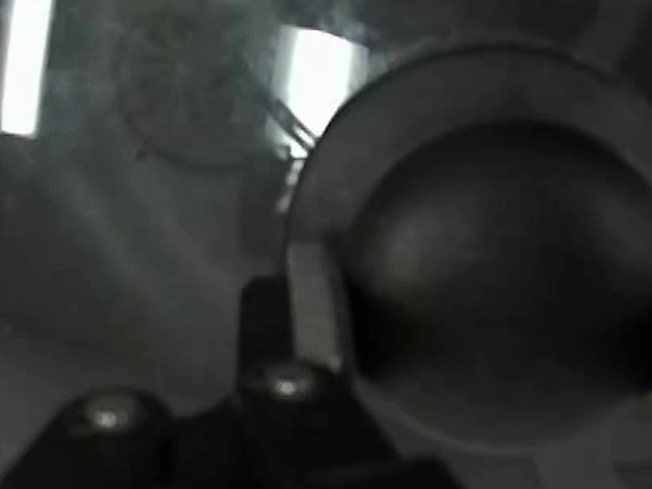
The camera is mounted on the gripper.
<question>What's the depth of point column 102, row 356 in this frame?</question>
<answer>22.2 cm.</answer>
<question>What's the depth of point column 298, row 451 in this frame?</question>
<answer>11.4 cm.</answer>
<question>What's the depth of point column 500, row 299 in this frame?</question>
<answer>16.0 cm.</answer>
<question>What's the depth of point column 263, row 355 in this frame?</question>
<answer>14.2 cm.</answer>
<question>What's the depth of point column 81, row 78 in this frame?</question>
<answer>21.5 cm.</answer>
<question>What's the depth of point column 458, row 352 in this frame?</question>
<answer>16.1 cm.</answer>
